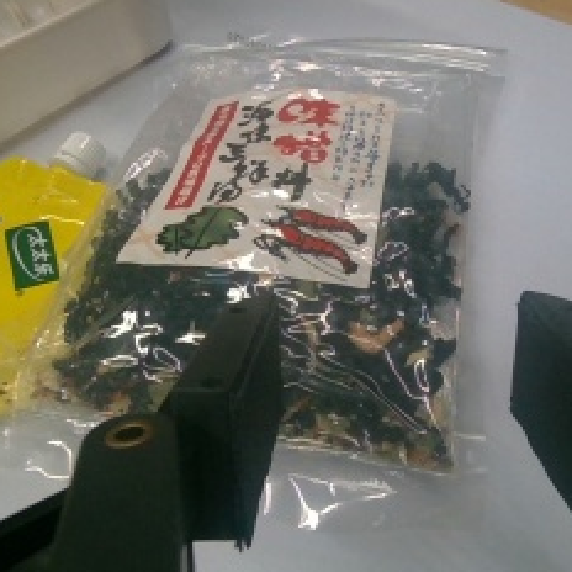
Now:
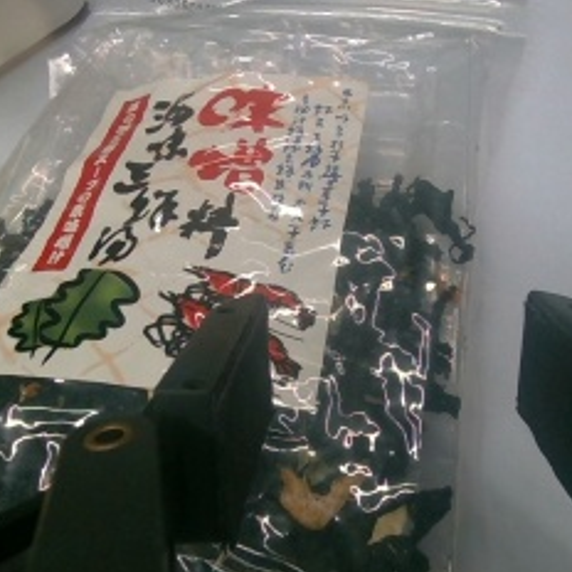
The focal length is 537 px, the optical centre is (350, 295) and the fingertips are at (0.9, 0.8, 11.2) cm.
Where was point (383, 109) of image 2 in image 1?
[405, 118]
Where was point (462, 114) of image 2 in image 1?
[461, 122]
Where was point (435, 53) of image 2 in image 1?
[441, 82]
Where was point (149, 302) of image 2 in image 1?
[254, 224]
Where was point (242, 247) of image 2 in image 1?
[316, 195]
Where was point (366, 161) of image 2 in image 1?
[395, 149]
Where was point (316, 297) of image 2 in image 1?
[367, 226]
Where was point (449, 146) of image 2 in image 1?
[453, 142]
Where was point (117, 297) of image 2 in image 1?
[232, 221]
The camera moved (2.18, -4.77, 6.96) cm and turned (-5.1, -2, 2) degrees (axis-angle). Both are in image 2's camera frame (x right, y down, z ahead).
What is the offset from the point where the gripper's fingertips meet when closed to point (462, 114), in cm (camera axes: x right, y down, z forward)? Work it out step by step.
Same point in image 1: (461, 122)
Lens distortion: small
Corrected for the turn = (461, 122) rotated by (5.1, 2, -2) degrees = (478, 62)
Parallax in y = 62 − 114 = -52 px
Pixels from centre = 62 − 295 = -233 px
Depth = (focal length × move down − pixels from centre × move ahead) / parallax = (537 × (-4.77) − (-233) × 6.96) / (-52) = (-2561.49 − (-1621.68)) / (-52) = -939.81 / (-52) = 18.1 cm
Right of the camera = (x − centre x) × depth / focal length = (462 − 350) × 18.1 / 537 = 3.8 cm
Down from the camera = (y − centre y) × depth / focal length = (114 − 295) × 18.1 / 537 = -6.1 cm
Offset = (right, down, depth) − fingertips = (3.8, -6.1, 18.1) − (0.9, 0.8, 11.2) = (2.9, -6.9, 6.9) cm
Between the fingers? no
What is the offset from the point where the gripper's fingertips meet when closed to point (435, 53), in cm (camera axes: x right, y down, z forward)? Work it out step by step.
Same point in image 1: (441, 82)
Lens distortion: small
Corrected for the turn = (441, 82) rotated by (5.1, 2, -2) degrees = (456, 19)
Parallax in y = 19 − 53 = -34 px
Pixels from centre = 19 − 295 = -276 px
Depth = (focal length × move down − pixels from centre × move ahead) / parallax = (537 × (-4.77) − (-276) × 6.96) / (-34) = (-2561.49 − (-1920.96)) / (-34) = -640.53 / (-34) = 18.8 cm
Right of the camera = (x − centre x) × depth / focal length = (435 − 350) × 18.8 / 537 = 3.0 cm
Down from the camera = (y − centre y) × depth / focal length = (53 − 295) × 18.8 / 537 = -8.5 cm
Offset = (right, down, depth) − fingertips = (3.0, -8.5, 18.8) − (0.9, 0.8, 11.2) = (2.1, -9.3, 7.6) cm
Between the fingers? no
